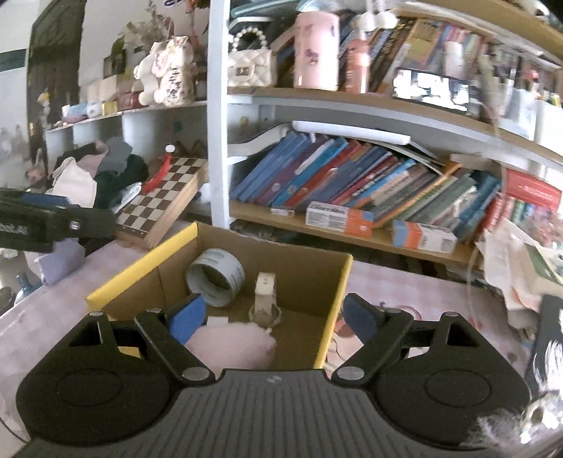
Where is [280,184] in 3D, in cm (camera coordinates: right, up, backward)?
(1.7, 12.0, -62.5)

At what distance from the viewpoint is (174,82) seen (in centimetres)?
51.4

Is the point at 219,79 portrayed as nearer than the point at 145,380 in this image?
No

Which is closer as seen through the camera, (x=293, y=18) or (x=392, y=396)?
(x=392, y=396)

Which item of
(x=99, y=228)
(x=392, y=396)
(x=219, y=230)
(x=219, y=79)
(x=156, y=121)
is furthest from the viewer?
(x=156, y=121)

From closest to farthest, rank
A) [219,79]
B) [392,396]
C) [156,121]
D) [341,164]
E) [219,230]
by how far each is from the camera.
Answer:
[392,396]
[219,230]
[219,79]
[341,164]
[156,121]

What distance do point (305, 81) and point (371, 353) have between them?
1.591 feet

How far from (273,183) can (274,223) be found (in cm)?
10.3

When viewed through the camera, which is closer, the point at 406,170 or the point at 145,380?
the point at 145,380

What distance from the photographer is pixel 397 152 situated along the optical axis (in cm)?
49.9

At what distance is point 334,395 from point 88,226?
16.2 centimetres

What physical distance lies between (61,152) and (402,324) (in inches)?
62.83

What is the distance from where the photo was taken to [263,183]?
2.109 feet

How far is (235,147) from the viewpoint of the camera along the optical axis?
1.880 feet

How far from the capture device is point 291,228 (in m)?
0.586

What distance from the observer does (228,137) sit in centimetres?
61.3

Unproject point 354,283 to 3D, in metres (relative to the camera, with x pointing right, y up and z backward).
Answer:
(0.149, -0.089, -0.460)

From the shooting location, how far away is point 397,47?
0.396 metres

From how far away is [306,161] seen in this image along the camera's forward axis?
1.891 feet

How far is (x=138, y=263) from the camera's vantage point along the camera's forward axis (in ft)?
0.947

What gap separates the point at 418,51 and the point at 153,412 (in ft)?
2.038

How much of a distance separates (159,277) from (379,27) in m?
0.519

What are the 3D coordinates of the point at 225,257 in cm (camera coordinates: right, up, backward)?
(-6.9, -3.2, -37.5)
